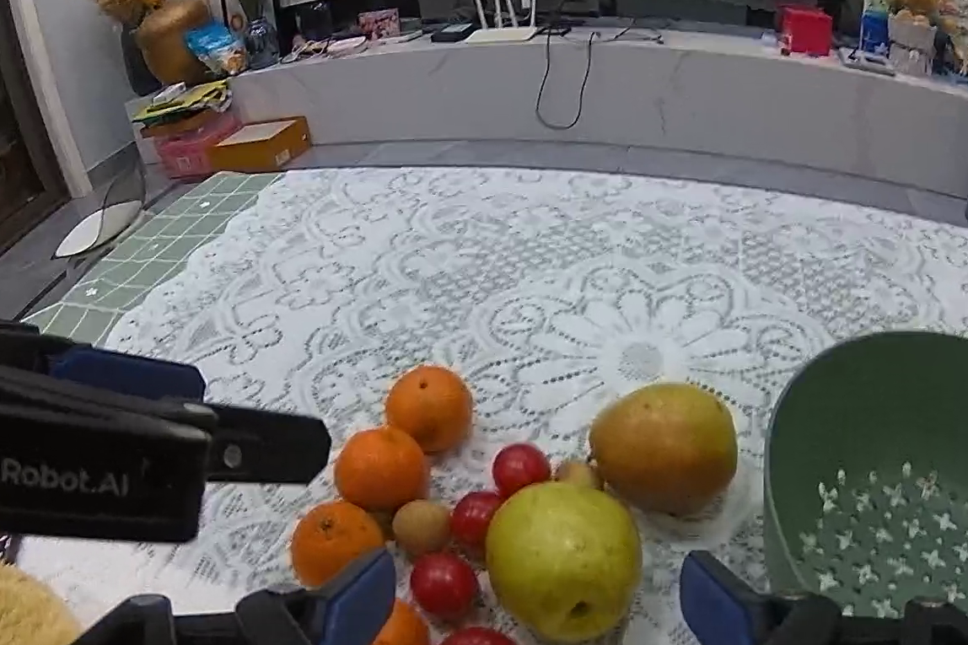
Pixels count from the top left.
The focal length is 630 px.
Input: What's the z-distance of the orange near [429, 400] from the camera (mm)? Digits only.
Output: 322
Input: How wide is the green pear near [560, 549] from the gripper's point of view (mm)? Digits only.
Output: 61
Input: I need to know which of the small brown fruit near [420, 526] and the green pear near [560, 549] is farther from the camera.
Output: small brown fruit
